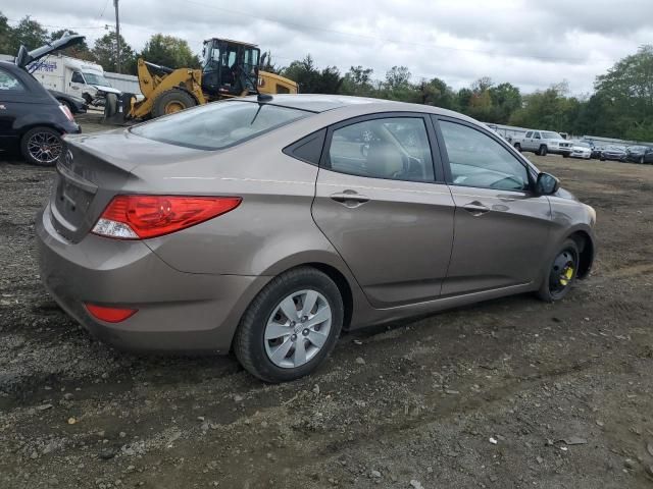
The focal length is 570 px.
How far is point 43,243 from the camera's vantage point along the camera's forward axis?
10.3ft

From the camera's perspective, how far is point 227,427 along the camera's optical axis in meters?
2.84

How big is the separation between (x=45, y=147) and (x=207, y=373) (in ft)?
24.7

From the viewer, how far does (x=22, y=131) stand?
356 inches

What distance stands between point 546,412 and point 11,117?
874 cm

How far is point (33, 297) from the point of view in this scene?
13.3 feet

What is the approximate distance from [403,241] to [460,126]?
1141 mm

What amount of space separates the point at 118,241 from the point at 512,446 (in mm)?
2203

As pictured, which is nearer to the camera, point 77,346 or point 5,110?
point 77,346

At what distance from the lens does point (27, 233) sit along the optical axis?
5621 millimetres

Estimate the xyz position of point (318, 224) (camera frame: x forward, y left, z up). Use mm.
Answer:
(3123, 42, 109)

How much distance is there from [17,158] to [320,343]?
8466 millimetres

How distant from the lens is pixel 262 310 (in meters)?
2.99

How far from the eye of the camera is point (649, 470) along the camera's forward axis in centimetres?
283

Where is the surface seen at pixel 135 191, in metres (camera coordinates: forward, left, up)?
(2.69, 0.90, 0.25)

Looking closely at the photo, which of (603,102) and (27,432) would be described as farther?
(603,102)

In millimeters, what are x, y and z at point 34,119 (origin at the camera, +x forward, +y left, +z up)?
(8938, 4581, 1959)

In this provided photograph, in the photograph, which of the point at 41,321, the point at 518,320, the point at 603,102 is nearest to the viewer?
the point at 41,321

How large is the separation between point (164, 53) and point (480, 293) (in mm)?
76551

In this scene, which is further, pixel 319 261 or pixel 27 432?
pixel 319 261

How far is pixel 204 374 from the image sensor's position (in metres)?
3.30

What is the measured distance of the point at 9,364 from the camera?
318 centimetres

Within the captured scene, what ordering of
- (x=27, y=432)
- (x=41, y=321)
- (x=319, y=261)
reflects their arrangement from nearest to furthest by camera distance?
(x=27, y=432) → (x=319, y=261) → (x=41, y=321)
